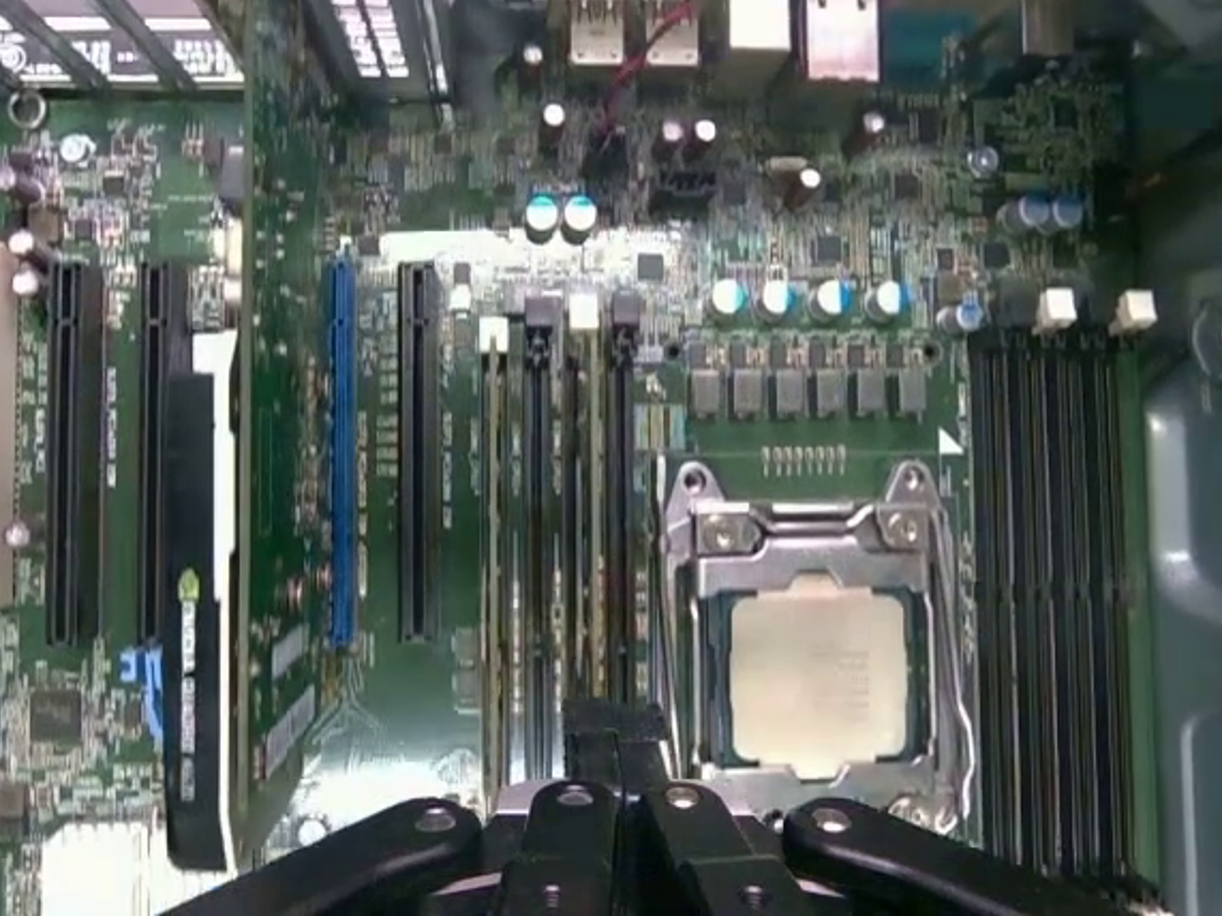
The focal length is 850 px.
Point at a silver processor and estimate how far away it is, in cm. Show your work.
Location: (810, 677)
Edges: (818, 576), (818, 777)
Size in the image = 777 - 576 = 201 px
Actual size ≈ 4.8 cm
Distance from the camera = focal length × actual size / size in the image = 850 × 4.8 / 201 = 20.3 cm
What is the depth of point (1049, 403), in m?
0.216
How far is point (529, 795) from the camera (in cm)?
11.6
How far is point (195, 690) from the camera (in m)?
0.136
